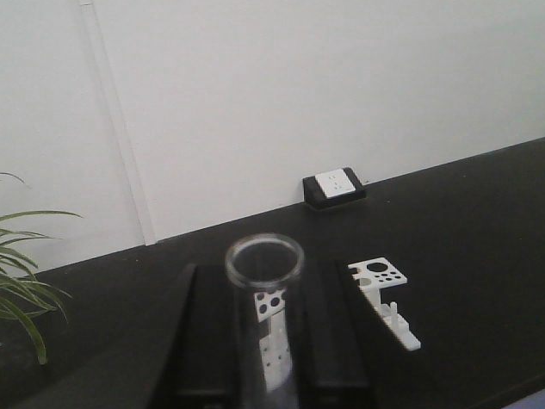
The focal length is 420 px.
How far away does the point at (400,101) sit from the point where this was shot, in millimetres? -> Close to 1204 mm.
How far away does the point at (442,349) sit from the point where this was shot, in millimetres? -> Close to 604 mm.
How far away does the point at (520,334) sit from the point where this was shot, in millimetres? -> Close to 609 mm.
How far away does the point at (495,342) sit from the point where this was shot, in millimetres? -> Close to 603 mm.
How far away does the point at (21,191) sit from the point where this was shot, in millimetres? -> Close to 945 mm.
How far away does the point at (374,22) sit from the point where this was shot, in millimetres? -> Close to 1107 mm.
